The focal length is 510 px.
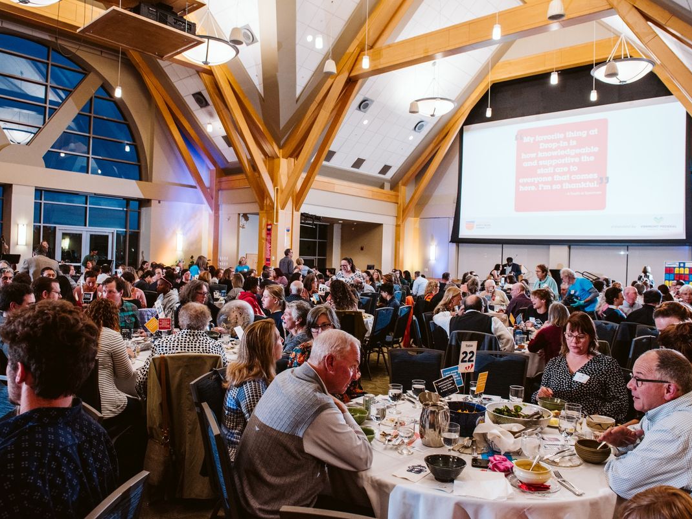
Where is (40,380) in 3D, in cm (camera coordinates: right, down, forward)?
(-78, 31, 129)

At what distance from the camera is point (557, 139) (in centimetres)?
1432

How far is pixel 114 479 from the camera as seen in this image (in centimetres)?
146

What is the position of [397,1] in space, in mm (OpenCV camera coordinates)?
(1062, -5328, 10624)

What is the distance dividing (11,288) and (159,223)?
11.3 m

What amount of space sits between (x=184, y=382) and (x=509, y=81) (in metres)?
14.9

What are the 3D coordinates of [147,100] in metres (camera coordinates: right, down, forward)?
(-5.55, -4.43, 14.23)

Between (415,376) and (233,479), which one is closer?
(233,479)

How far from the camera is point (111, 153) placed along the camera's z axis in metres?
13.7

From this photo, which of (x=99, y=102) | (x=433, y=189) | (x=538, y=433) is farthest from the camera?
(x=433, y=189)

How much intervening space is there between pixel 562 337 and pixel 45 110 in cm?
1307

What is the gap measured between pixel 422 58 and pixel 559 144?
20.3 ft

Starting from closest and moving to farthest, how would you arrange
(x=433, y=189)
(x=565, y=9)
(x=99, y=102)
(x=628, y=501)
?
1. (x=628, y=501)
2. (x=565, y=9)
3. (x=99, y=102)
4. (x=433, y=189)

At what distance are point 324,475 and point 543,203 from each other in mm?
13842

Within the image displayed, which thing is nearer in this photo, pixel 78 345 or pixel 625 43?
pixel 78 345

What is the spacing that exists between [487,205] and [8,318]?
15.3 meters

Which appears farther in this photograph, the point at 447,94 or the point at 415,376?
the point at 447,94

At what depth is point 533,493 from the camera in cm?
185

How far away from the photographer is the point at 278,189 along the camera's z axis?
13.0 m

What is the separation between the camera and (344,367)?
2.10 metres

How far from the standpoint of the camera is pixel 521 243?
14.9 m

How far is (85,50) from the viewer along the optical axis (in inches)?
499

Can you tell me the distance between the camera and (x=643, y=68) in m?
8.49
